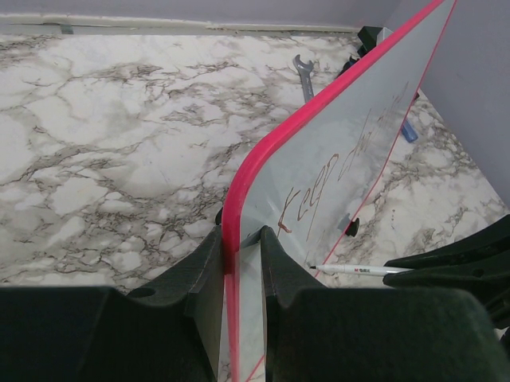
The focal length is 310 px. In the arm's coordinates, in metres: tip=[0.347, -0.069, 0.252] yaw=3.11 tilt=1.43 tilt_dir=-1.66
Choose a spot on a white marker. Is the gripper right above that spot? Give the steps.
White marker: at (351, 270)
Spot straight below the gripper: (243, 234)
Offset right in the image ≈ 0.163 m
Offset up in the image ≈ 0.038 m, ignoring height (the point only appears below the landing spot because of the viewpoint)
Image right, in the arm's axes = (cos(yaw), sin(yaw)) = (cos(3.11), sin(3.11)) = (-1.000, 0.032)
Image up, in the arm's axes = (-sin(yaw), cos(yaw)) = (-0.032, -1.000)
Move = offset right × image right + offset up × image up = 0.163 × (-1.000, 0.032) + 0.038 × (-0.032, -1.000) = (-0.164, -0.033) m
New position = tip + move = (0.347, -0.069) + (-0.164, -0.033) = (0.183, -0.102) m
Length of the move = √((-0.164)² + (-0.033)²) = 0.167 m
Lined up (within 0.02 m)? 0.167 ≥ 0.02, so no
